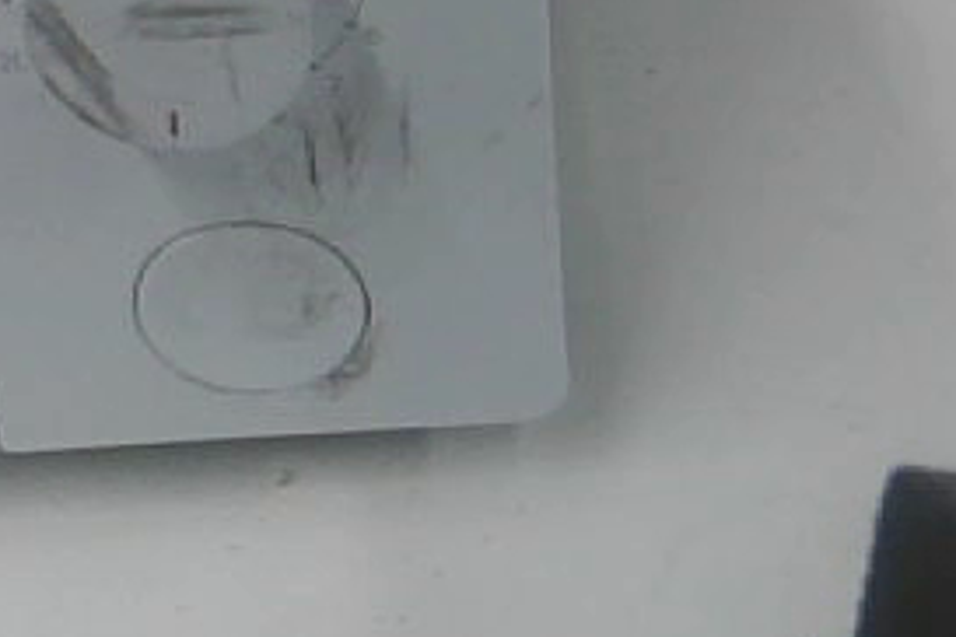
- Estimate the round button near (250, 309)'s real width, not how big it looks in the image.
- 3.5 centimetres
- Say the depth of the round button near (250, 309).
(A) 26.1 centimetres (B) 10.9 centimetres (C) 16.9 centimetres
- A
